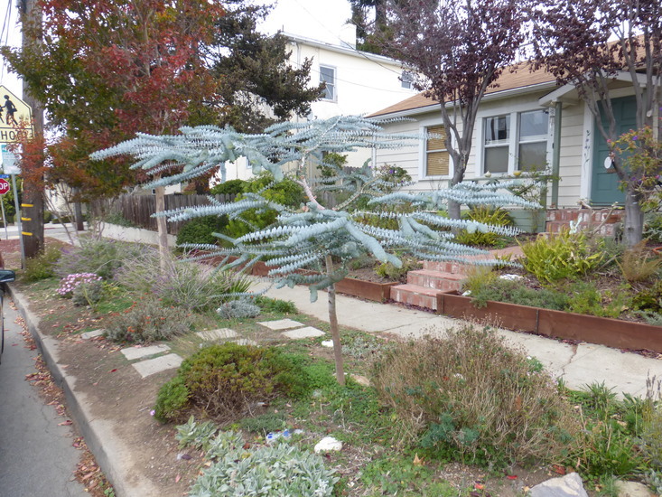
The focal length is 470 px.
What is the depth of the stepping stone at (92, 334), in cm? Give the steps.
Endpoints: (81, 337), (103, 332)
Actual size ~ 28.4 cm
Size in the image = sqrt((103 - 81)**2 + (337 - 332)**2) = 23 px
Distance = focal length * actual size / size in the image = 470 * 28.4 / 23 = 580.3 cm
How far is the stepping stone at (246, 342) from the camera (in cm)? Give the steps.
Endpoints: (234, 341), (256, 342)
Actual size ~ 19.7 cm
Size in the image = sqrt((256 - 234)**2 + (342 - 341)**2) = 22 px
Distance = focal length * actual size / size in the image = 470 * 19.7 / 22 = 420.9 cm
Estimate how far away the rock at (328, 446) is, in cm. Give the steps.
Endpoints: (314, 446), (342, 445)
Actual size ~ 16.6 cm
Size in the image = sqrt((342 - 314)**2 + (446 - 445)**2) = 28 px
Distance = focal length * actual size / size in the image = 470 * 16.6 / 28 = 278.6 cm
